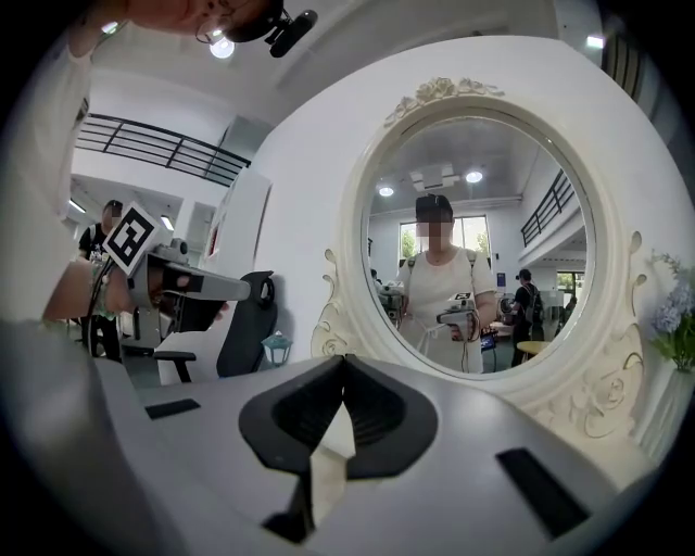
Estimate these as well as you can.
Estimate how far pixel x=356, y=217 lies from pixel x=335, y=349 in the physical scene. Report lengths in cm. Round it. 29 cm
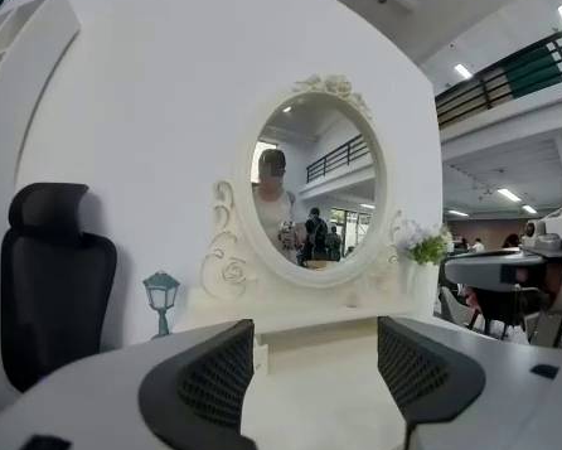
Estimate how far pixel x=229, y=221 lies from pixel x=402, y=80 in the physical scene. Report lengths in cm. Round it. 101 cm
